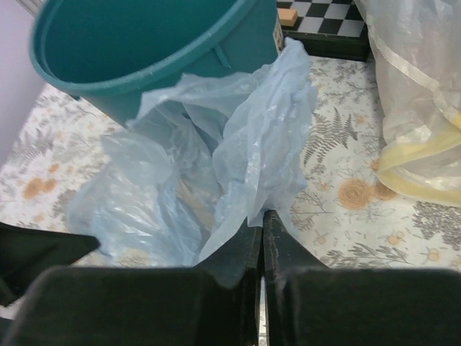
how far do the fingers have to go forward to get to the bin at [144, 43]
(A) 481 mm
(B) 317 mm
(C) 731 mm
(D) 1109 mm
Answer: B
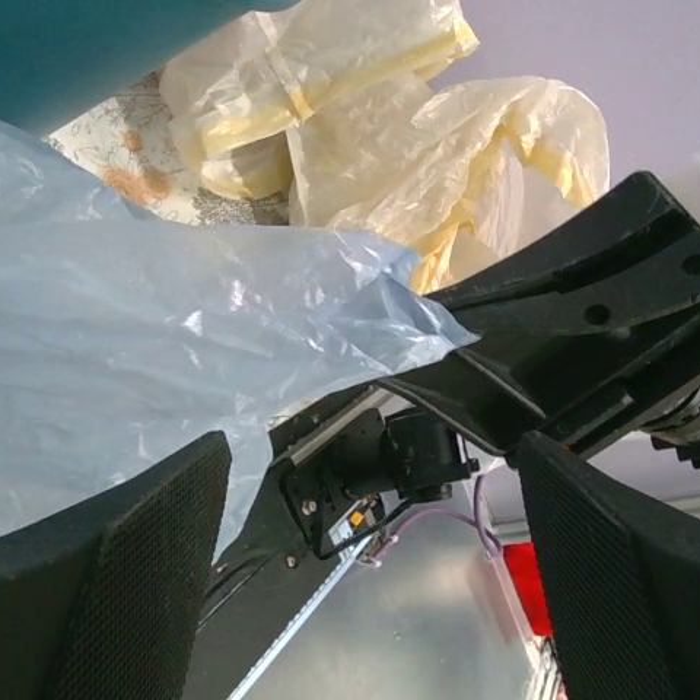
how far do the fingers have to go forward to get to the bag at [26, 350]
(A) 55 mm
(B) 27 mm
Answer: B
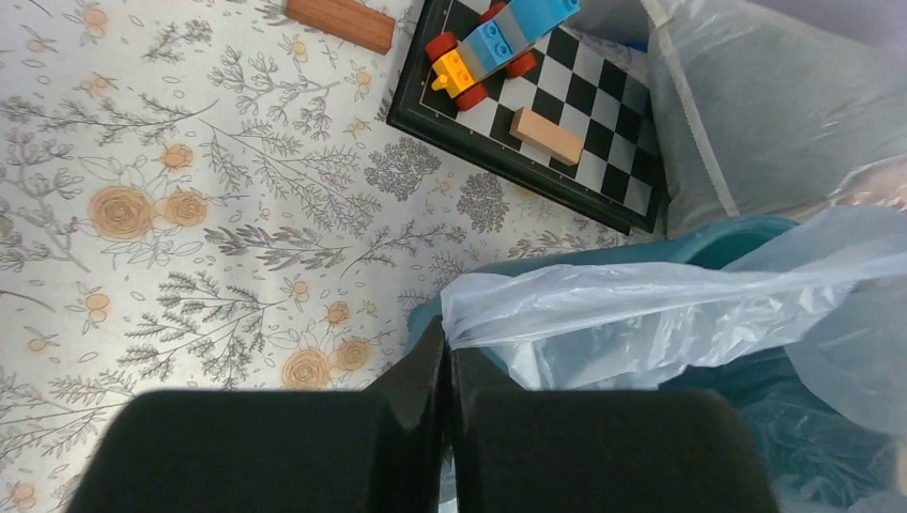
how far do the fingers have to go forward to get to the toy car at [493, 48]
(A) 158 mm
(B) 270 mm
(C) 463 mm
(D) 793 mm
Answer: B
